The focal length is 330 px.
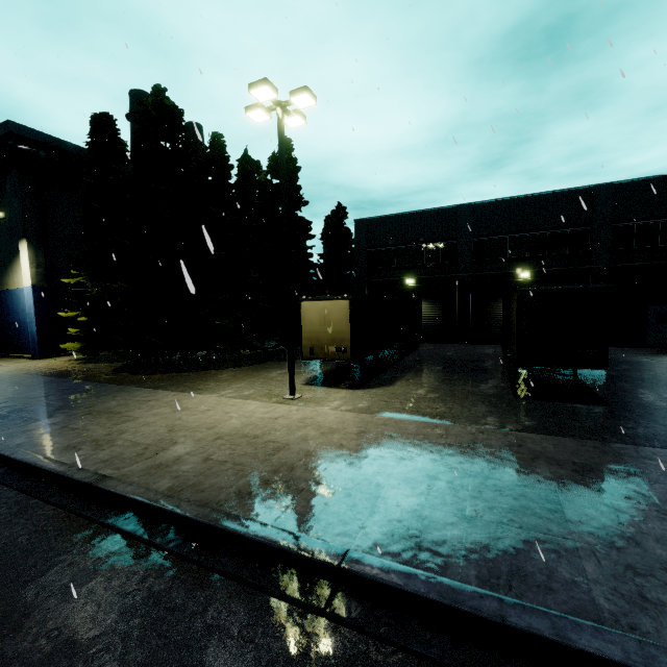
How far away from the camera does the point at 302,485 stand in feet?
19.1

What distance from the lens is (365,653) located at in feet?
10.6

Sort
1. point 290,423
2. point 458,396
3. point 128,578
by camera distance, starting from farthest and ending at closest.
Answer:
point 458,396
point 290,423
point 128,578

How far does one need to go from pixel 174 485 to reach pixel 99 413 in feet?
20.4

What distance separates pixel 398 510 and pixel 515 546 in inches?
61.1

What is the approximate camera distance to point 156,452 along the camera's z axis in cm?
734

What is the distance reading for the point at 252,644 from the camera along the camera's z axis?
11.1 feet

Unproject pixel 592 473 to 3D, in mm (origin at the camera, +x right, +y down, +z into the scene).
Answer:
(4571, 2474, 5887)

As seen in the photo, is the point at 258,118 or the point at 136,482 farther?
the point at 258,118

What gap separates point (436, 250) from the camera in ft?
83.1

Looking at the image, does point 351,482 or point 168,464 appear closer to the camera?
point 351,482

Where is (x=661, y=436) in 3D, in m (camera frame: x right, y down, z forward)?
(7.62, 2.39, 7.75)

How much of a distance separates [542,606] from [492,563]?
0.62 meters

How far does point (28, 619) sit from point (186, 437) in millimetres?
4498

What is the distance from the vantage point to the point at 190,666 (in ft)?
10.4

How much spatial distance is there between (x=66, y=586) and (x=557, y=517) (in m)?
6.57

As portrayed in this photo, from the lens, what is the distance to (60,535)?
5.12m

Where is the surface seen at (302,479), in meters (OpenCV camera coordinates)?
(-0.55, 2.63, 6.00)

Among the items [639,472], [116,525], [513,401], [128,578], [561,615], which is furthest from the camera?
[513,401]

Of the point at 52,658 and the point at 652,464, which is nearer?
the point at 52,658

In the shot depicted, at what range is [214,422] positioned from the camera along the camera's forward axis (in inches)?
360

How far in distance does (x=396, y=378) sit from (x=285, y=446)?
311 inches

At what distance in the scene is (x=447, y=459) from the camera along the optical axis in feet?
21.7
